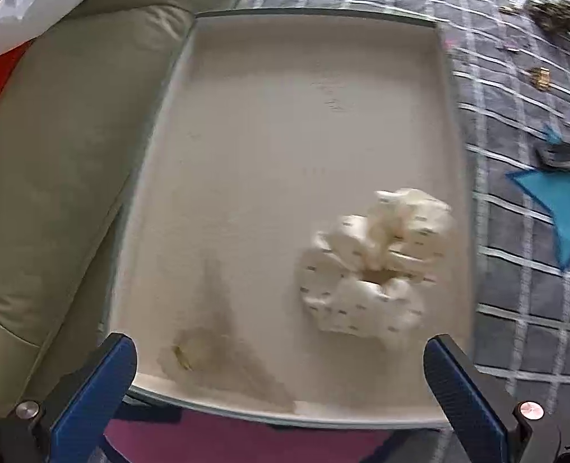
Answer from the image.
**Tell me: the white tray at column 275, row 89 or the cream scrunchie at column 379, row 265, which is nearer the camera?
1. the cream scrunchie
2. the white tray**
1.

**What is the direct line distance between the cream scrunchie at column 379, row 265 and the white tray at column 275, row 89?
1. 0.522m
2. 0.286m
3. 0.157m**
3.

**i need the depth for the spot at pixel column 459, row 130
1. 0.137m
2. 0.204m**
2.

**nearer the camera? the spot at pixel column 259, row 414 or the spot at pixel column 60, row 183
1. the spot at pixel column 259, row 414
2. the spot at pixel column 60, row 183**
1.

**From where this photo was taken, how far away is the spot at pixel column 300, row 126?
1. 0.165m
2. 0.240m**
2.

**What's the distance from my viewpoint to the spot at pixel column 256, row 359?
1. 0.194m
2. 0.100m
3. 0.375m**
1.

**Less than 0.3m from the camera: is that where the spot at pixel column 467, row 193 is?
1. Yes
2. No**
1.

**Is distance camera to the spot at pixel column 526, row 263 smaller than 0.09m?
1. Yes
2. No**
2.

